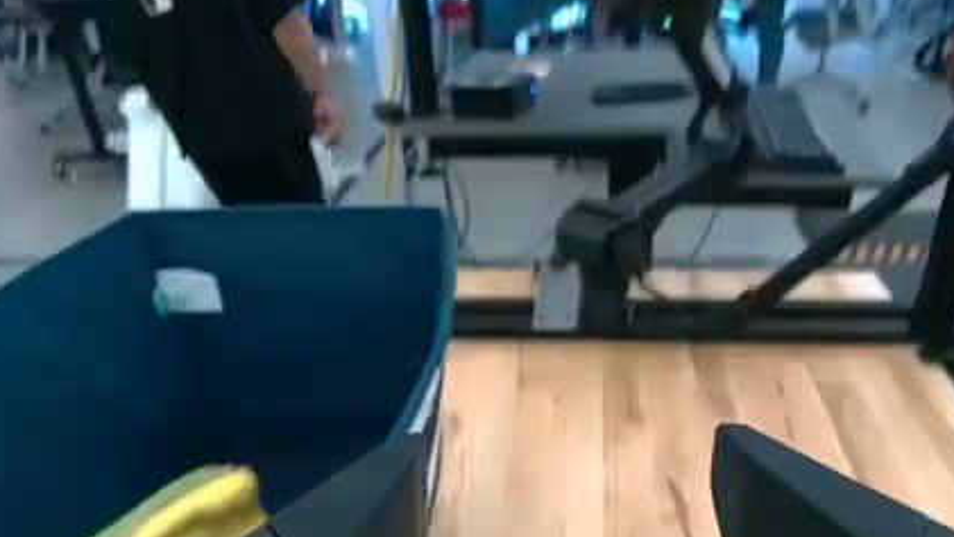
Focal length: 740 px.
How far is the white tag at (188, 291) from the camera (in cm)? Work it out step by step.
Physical size ≈ 5.2 cm
Edges: (155, 291), (218, 291)
Apparent size = 218 - 155 = 63 px
Depth = focal length · physical size / apparent size = 740 · 5.2 / 63 = 61.1 cm
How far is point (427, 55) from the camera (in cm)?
118.6
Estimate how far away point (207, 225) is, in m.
0.559
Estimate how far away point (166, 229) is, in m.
0.562
